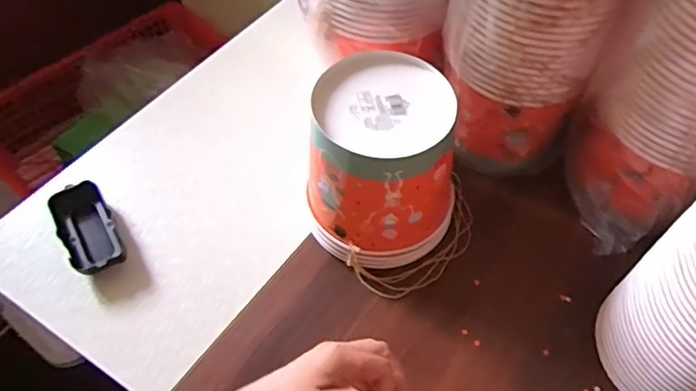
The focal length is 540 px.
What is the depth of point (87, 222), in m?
0.542
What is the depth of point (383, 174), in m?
0.472
